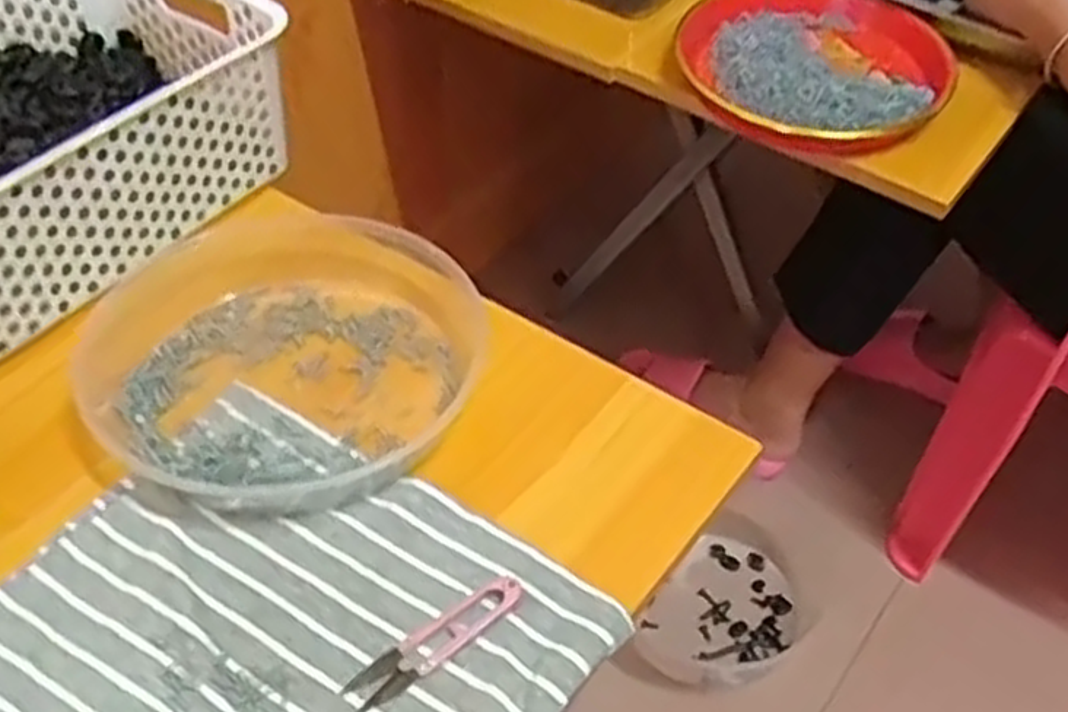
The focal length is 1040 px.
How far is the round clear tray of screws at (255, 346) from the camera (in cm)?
63.3
